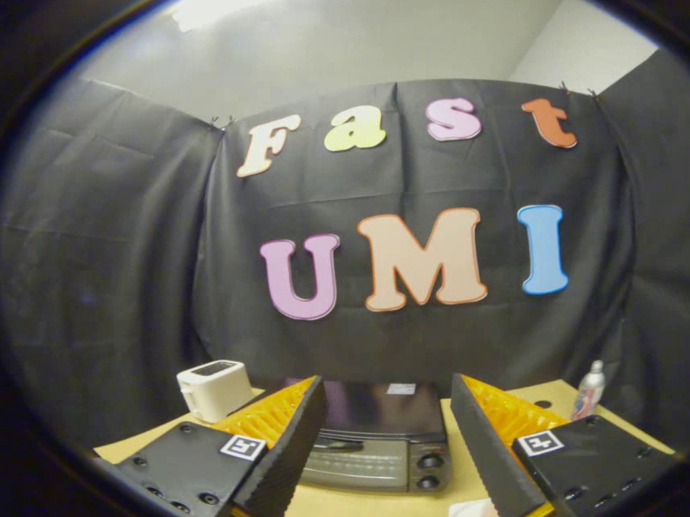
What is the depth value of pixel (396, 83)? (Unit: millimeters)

866 millimeters

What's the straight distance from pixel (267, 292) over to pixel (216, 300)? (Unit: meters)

0.257 meters

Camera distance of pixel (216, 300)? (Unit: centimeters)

96.6 centimeters

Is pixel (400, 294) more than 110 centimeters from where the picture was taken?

Nope

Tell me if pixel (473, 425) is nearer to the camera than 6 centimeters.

Nope

